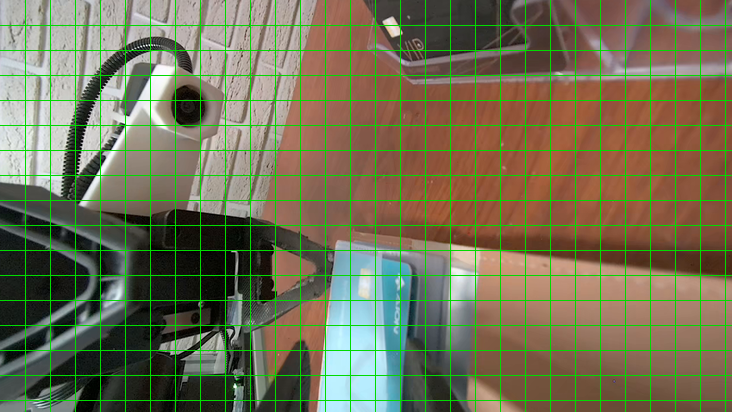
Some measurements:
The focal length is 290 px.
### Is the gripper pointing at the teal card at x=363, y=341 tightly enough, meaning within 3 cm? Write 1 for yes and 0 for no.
1

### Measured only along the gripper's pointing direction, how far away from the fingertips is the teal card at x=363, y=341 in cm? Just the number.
1.5

